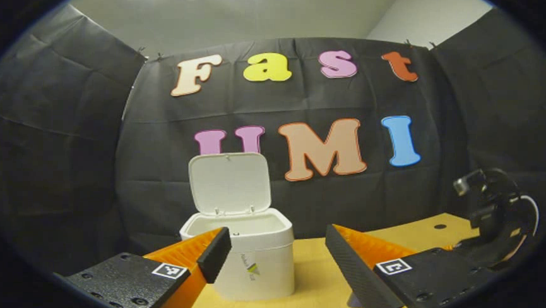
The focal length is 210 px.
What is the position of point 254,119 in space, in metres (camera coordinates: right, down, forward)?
(-0.079, -0.167, 0.845)

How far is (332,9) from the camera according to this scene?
1.783m

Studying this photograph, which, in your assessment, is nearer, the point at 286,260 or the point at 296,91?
the point at 286,260

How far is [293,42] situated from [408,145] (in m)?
0.872

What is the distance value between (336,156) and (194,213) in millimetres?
669

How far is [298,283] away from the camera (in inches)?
18.84

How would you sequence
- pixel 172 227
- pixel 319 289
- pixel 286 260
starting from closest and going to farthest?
pixel 286 260
pixel 319 289
pixel 172 227

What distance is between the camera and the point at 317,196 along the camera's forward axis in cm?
80.6

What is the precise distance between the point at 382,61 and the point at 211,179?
104.5cm

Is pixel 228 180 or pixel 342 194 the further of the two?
pixel 342 194

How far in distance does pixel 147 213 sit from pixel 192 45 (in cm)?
259.3

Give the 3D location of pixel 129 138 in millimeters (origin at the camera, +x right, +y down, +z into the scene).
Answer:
(-737, -81, 828)

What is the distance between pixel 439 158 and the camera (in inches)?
27.03

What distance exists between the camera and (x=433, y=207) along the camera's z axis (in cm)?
71.2

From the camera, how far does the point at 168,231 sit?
0.762 meters

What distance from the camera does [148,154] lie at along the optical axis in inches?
32.45

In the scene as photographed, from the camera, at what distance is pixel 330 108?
81.9 centimetres

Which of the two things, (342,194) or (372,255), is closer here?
(372,255)

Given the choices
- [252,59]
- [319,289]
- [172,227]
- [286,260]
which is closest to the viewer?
[286,260]

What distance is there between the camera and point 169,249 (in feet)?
0.331

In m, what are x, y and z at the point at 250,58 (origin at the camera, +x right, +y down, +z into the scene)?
(-0.124, -0.582, 0.955)

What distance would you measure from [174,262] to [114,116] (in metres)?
1.085

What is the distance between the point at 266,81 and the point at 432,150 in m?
0.873
